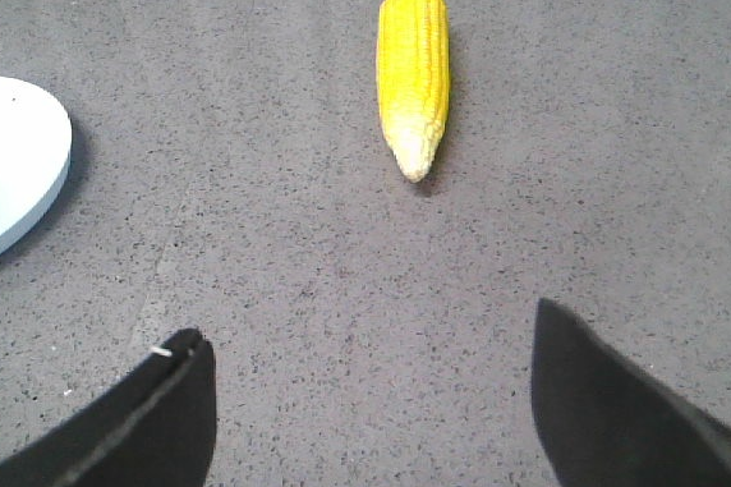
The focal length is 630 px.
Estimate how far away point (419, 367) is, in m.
0.298
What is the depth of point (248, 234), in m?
0.357
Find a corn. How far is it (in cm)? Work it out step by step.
Position in the image: (413, 26)
Edges: (377, 81), (449, 81)
Apparent size = 449 - 377 = 72 px
True size ≈ 4.5 cm
Distance from the camera = focal length · true size / apparent size = 630 · 4.5 / 72 = 39.4 cm
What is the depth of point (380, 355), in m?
0.303
